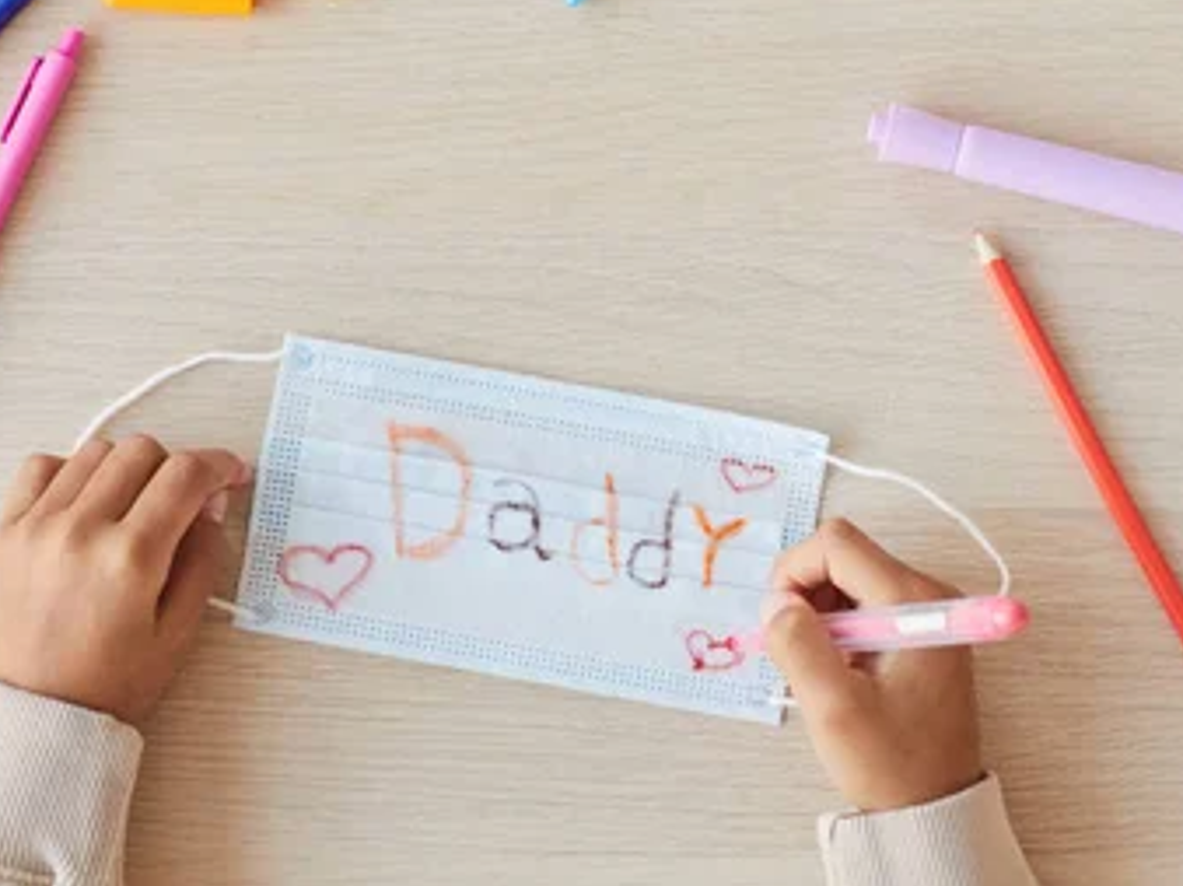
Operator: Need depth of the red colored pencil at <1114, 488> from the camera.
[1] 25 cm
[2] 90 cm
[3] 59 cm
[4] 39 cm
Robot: [2] 90 cm
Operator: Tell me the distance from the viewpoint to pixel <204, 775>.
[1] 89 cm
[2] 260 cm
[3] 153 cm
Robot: [1] 89 cm
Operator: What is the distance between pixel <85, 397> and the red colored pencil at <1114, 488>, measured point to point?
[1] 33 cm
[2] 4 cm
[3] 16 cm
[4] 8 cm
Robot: [1] 33 cm
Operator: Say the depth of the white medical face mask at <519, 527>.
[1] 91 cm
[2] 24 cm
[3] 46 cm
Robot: [1] 91 cm
